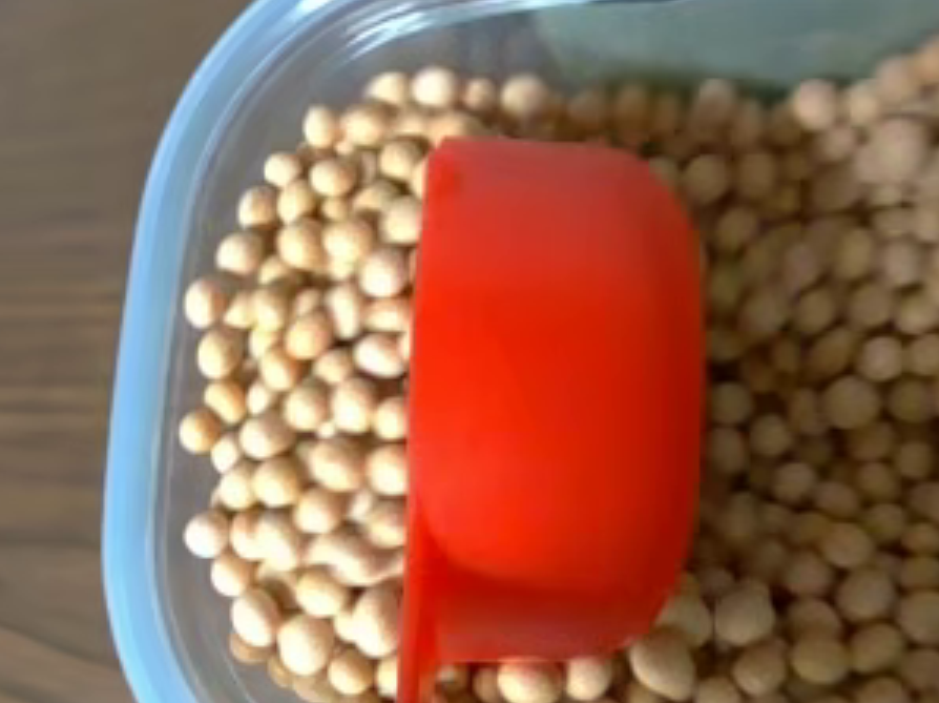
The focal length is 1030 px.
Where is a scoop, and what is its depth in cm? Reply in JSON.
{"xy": [556, 288], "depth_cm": 9.6}
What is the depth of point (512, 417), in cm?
9.4
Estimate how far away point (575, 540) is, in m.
0.10
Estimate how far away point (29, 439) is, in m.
0.24
